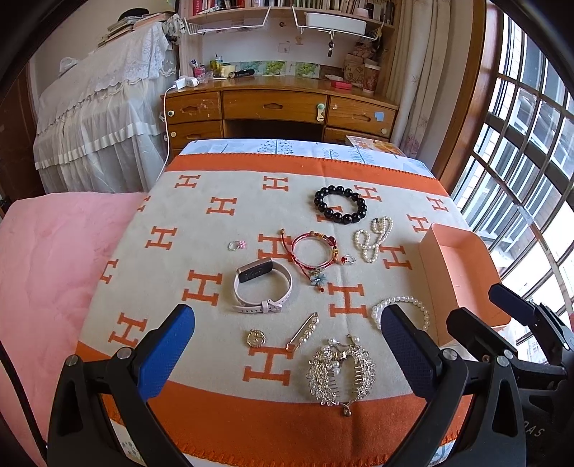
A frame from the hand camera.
Q1. what is distance of pixel (143, 98) to the camera
Measure in m. Reply in plain English.
A1. 0.80 m.

Q2. Q: distance between pixel (389, 322) and pixel (200, 128), in m? Reply in plain English.
A2. Looks like 1.18 m.

Q3. Does pixel (160, 79) appear closer to the camera than pixel (212, 353) in this picture? Answer yes or no.
A3. no

Q4. Report the depth value at pixel (399, 172). Measure in m. Reply in plain English.
A4. Roughly 0.46 m.

Q5. Ranking pixel (200, 128) and pixel (389, 322) by distance from the camera, which comes out farther? Reply in plain English.
A5. Pixel (200, 128) is the more distant one.

